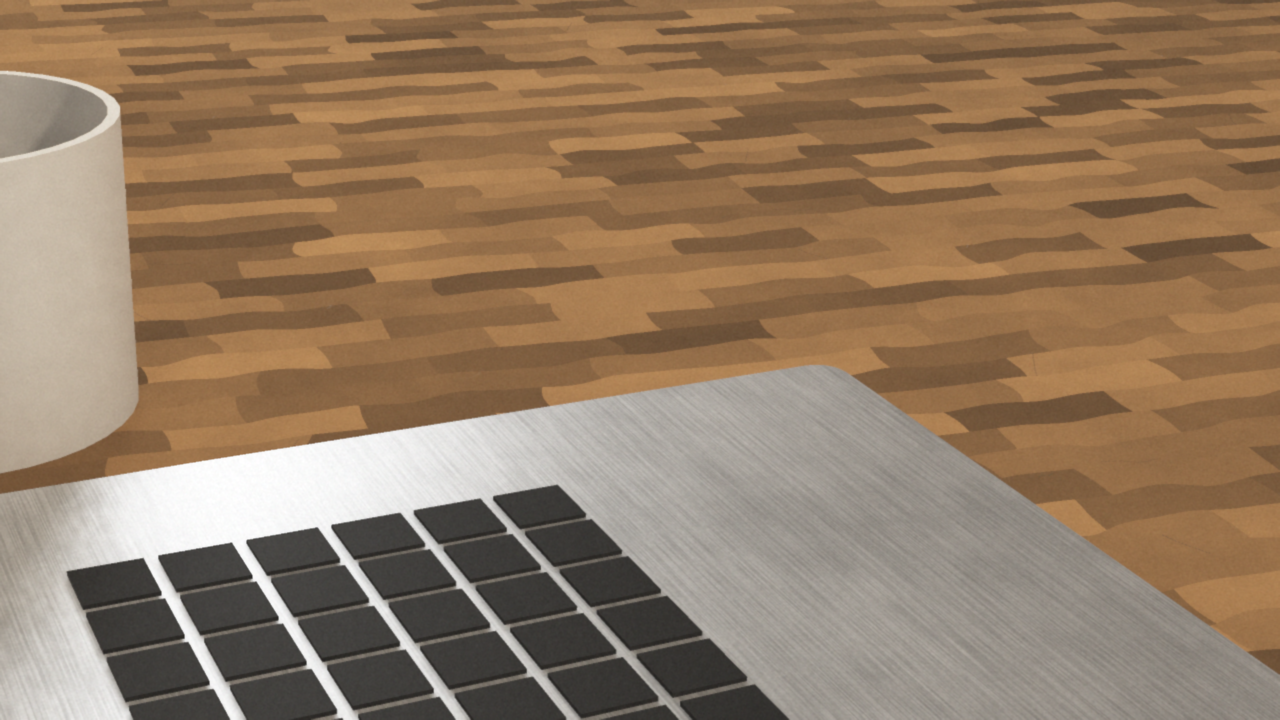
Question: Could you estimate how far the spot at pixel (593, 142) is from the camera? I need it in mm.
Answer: About 783 mm from the camera.

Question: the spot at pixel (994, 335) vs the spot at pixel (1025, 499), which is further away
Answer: The more distant is the spot at pixel (994, 335).

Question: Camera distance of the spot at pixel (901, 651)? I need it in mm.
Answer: I'd say 415 mm.

